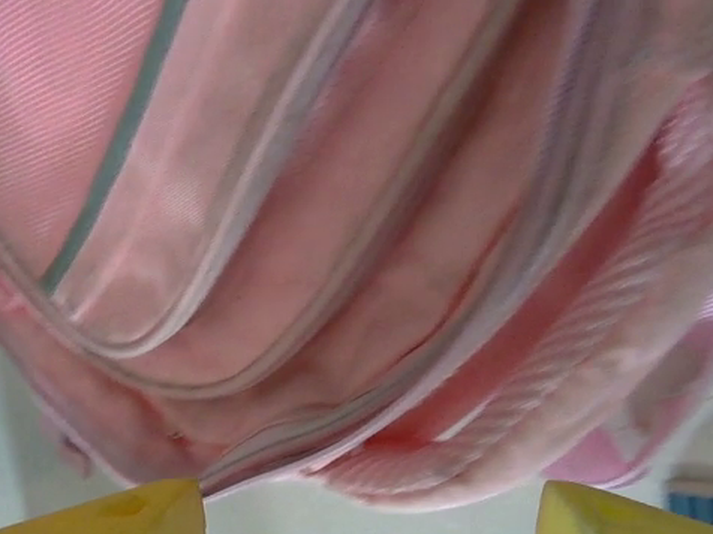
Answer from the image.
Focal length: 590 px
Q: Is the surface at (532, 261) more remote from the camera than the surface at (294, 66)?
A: No.
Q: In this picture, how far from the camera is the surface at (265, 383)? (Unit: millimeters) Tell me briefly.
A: 186 mm, roughly.
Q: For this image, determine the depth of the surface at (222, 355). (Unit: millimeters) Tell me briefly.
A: Around 187 mm.
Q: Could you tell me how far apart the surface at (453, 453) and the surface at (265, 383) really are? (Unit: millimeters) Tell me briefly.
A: Best guess: 71 mm.
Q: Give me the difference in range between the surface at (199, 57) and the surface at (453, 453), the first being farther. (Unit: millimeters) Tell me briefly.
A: 30 mm behind.
